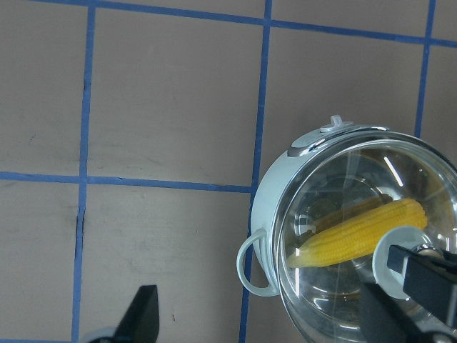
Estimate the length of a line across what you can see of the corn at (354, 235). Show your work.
True span ≈ 4.6 cm
Endpoints: (347, 219), (363, 255)
Apparent span = √((363 - 347)² + (255 - 219)²) = 39 px
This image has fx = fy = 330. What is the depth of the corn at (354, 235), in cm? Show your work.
Depth = focal length × true span / apparent span = 330 × 4.6 / 39 = 38.9 cm
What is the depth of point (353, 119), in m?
0.485
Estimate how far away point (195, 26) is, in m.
0.456
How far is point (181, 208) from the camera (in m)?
0.468
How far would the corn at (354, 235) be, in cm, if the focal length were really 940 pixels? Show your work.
Depth = focal length × true span / apparent span = 940 × 4.6 / 39 = 110.9 cm
